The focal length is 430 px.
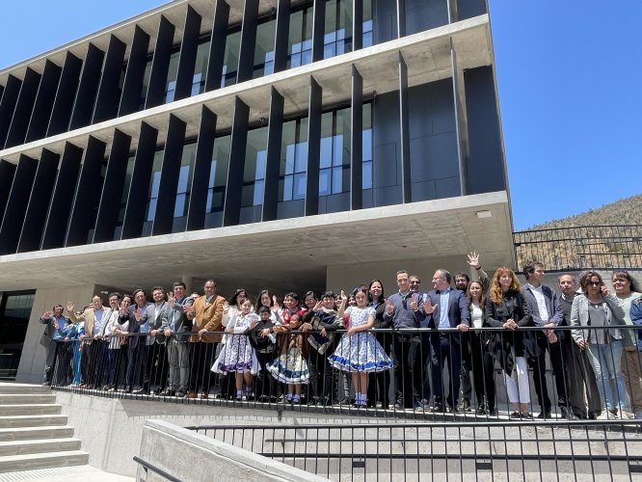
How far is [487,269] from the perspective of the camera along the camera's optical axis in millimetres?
12242

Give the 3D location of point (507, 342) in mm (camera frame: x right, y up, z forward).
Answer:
(2434, -1327, 5656)

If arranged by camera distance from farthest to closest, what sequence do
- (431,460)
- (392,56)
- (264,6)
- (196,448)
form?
(264,6)
(392,56)
(431,460)
(196,448)

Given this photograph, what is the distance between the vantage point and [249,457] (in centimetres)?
340

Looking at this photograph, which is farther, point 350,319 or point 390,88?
point 390,88

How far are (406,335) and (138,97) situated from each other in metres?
13.2

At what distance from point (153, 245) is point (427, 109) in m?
8.12

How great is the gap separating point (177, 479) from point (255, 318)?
3.21 metres

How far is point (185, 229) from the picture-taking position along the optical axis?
41.8ft

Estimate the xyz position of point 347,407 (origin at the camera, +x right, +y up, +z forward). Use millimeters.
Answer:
(388, -2435, 6348)

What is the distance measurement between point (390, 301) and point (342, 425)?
2.23 metres

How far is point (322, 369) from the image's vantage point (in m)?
7.09

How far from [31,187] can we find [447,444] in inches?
663

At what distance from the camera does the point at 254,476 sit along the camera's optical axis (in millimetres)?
3291

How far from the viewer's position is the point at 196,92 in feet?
50.1

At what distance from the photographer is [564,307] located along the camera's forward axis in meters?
5.86

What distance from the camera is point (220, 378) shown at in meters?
7.78

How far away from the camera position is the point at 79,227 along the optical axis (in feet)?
45.1

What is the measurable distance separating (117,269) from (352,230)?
28.2 ft

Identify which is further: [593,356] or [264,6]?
[264,6]

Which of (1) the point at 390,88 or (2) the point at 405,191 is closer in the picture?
(2) the point at 405,191

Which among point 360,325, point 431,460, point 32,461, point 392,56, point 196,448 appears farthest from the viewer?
point 392,56

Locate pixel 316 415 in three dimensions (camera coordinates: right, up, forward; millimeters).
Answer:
(-64, -2576, 6383)
